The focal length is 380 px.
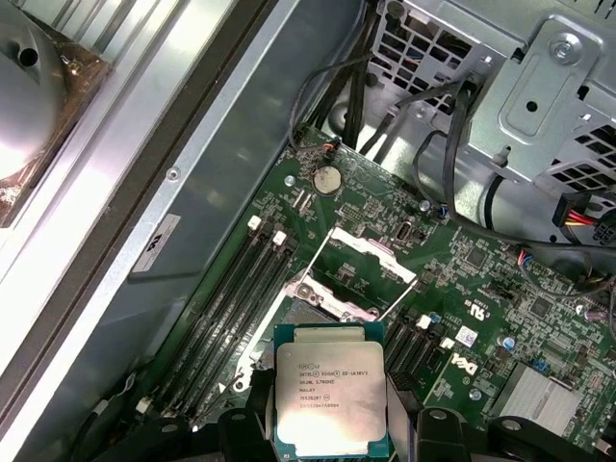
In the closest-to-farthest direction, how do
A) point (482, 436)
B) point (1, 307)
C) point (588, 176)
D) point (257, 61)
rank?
1. point (482, 436)
2. point (257, 61)
3. point (588, 176)
4. point (1, 307)

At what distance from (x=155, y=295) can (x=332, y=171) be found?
0.146m

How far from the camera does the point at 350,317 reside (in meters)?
0.269

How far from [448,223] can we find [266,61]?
18.9 cm

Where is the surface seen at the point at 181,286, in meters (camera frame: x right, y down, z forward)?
(-0.083, 0.033, 0.250)

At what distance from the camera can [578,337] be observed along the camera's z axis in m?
0.273

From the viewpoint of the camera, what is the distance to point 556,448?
0.091 meters

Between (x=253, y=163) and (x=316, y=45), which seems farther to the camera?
(x=253, y=163)

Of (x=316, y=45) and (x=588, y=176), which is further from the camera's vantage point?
(x=588, y=176)

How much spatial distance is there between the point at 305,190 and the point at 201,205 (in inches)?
4.29

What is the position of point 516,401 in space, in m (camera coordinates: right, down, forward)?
(0.146, 0.116, 0.263)

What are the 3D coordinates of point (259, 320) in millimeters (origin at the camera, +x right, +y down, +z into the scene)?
(-35, 61, 276)

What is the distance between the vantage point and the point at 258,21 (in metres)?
0.136

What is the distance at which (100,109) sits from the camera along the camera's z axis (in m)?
0.307

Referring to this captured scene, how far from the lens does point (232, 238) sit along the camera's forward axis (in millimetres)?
279

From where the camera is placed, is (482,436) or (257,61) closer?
(482,436)

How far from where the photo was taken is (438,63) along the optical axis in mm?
240

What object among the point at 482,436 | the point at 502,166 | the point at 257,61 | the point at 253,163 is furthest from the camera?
the point at 253,163

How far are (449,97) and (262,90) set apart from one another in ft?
0.533

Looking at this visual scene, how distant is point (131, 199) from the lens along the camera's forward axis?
132mm

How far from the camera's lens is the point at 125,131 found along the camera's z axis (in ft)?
1.000

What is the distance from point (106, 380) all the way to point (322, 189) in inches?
7.33
